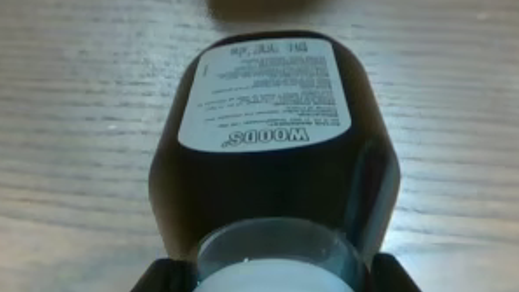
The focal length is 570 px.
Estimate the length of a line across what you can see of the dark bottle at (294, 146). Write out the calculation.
Physical size: about 4.5 cm
Opposite edges: (159, 142), (391, 149)
Size in the image = sqrt((391 - 159)^2 + (149 - 142)^2) = 232 px
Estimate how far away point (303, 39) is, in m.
0.144
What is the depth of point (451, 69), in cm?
19.9
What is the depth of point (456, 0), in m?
0.188
